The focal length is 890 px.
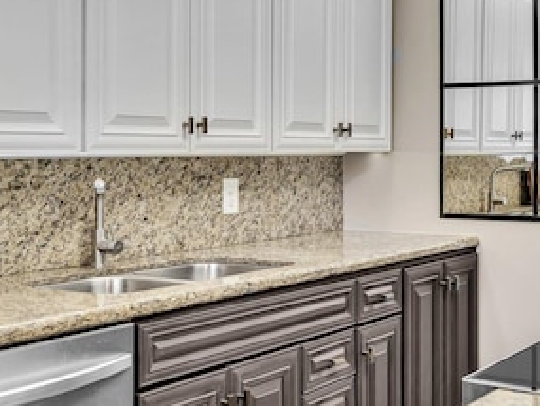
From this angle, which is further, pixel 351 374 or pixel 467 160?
pixel 467 160

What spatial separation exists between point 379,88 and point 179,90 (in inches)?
50.1

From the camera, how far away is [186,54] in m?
2.79

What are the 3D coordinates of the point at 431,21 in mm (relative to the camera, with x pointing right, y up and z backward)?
(701, 789, -3781)

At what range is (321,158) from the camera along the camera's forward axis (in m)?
3.98

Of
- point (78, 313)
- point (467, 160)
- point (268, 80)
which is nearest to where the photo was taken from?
point (78, 313)

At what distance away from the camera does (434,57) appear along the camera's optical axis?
3778mm

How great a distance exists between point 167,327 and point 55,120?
630 millimetres

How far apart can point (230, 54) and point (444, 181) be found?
127 cm

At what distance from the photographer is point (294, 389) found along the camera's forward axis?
8.87 ft

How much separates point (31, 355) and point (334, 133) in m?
1.83

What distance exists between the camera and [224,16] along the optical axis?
9.62 ft

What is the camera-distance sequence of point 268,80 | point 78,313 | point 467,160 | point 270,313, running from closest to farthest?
point 78,313
point 270,313
point 268,80
point 467,160

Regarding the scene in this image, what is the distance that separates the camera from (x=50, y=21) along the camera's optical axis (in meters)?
2.38

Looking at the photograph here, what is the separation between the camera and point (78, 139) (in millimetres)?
2476

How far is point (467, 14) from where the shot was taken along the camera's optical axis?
3687 millimetres

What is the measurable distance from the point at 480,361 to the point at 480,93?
1142 millimetres

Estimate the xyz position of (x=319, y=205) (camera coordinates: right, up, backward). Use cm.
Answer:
(22, -1, -396)

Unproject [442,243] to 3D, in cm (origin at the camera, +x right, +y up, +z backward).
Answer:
(69, -16, -349)

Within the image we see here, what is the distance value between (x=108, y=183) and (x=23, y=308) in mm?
931

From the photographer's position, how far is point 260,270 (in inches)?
111

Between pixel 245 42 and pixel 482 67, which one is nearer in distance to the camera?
pixel 245 42

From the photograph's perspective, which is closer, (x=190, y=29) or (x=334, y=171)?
(x=190, y=29)
